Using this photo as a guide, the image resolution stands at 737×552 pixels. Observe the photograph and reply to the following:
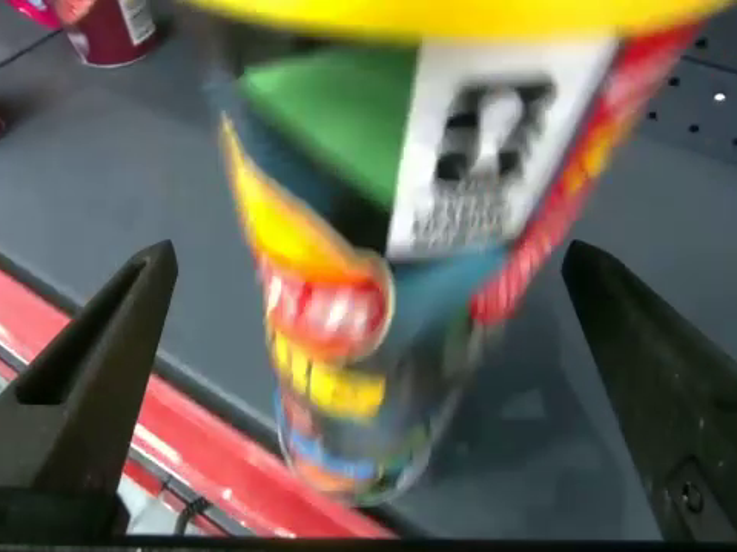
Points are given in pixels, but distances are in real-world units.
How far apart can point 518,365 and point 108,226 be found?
23.0cm

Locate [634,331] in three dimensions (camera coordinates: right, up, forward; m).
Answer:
(0.050, -0.011, 0.099)

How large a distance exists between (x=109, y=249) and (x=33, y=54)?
0.691ft

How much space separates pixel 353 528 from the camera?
200 mm

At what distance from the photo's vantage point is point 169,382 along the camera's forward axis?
230 mm

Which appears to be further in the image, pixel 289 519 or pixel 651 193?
pixel 651 193

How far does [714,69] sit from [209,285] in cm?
30.9

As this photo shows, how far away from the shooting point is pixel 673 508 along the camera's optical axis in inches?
3.41

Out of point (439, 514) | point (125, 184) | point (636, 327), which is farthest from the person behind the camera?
point (125, 184)

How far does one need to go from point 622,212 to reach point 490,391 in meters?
0.148

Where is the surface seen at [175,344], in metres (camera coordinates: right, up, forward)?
(-0.092, -0.033, 0.236)

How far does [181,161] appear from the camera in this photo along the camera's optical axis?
30.9 cm

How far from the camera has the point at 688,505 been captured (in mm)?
83

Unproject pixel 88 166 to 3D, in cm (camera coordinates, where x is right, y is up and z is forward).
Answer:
(-17.3, 6.8, 30.1)

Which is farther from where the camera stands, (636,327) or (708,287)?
(708,287)

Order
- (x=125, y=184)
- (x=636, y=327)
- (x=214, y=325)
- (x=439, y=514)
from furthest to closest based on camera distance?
(x=125, y=184) > (x=214, y=325) > (x=439, y=514) > (x=636, y=327)

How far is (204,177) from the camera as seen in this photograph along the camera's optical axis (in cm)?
30.3

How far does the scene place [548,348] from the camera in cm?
25.0

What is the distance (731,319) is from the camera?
0.883 feet

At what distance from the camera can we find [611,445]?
0.225 metres

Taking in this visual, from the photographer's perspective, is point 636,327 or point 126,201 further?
point 126,201

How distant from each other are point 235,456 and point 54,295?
0.130 metres
